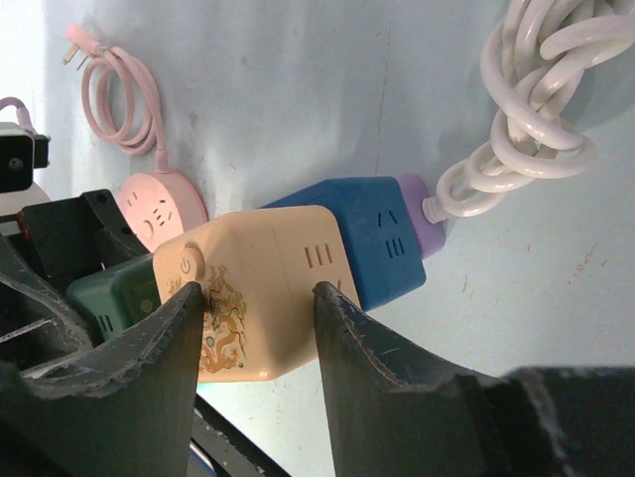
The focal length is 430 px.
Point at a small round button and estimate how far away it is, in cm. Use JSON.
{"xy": [190, 263], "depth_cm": 15.0}
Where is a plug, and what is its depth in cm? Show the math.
Pixel: (363, 199)
Opposite edges: (325, 179), (378, 306)
Apparent size = sqrt((378 - 325)^2 + (306 - 179)^2) = 138 px
Actual size ≈ 5.9 cm
Depth = focal length * actual size / apparent size = 430 * 5.9 / 138 = 18.4 cm
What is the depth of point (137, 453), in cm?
7.1
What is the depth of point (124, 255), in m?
0.28
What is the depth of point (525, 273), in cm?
21.9
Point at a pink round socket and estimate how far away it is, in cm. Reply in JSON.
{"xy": [159, 201], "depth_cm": 36.3}
